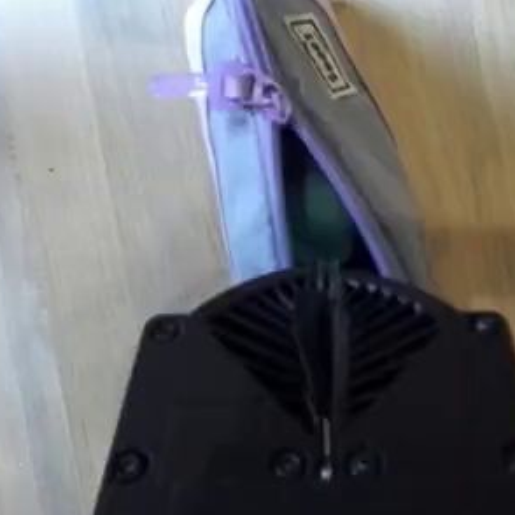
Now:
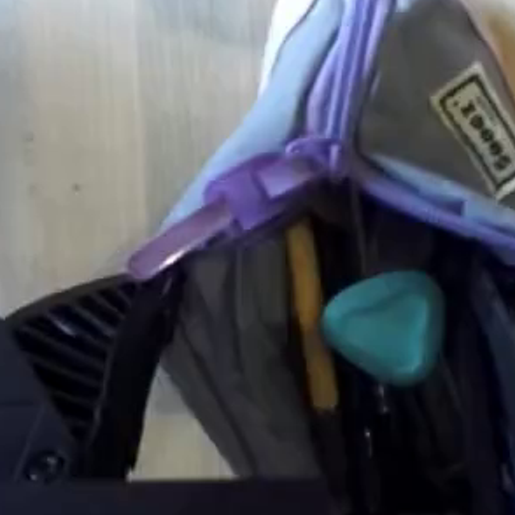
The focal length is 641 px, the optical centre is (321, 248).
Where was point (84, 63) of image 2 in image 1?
[45, 73]
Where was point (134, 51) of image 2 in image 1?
[82, 57]
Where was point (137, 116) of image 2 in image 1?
[91, 105]
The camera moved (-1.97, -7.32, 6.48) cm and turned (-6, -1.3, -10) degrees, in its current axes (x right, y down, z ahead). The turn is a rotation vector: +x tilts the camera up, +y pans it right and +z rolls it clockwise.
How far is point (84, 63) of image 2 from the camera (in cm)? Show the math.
Same point in image 1: (45, 73)
Lens distortion: small
With the camera's turn undone = (45, 73) rotated by (6, 1.3, 10) degrees = (93, -45)
Parallax in y = -45 − 63 = -108 px
Pixels from centre = -45 − 248 = -293 px
Depth = (focal length × move down − pixels from centre × move ahead) ÷ parallax = (641 × (-7.32) − (-293) × 6.48) ÷ (-108) = (-4692.12 − (-1898.64)) ÷ (-108) = -2793.48 ÷ (-108) = 25.9 cm
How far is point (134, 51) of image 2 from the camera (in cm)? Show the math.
Same point in image 1: (82, 57)
Lens distortion: small
With the camera's turn undone = (82, 57) rotated by (6, 1.3, 10) degrees = (133, -56)
Parallax in y = -56 − 51 = -107 px
Pixels from centre = -56 − 248 = -304 px
Depth = (focal length × move down − pixels from centre × move ahead) ÷ parallax = (641 × (-7.32) − (-304) × 6.48) ÷ (-107) = (-4692.12 − (-1969.92)) ÷ (-107) = -2722.2 ÷ (-107) = 25.4 cm
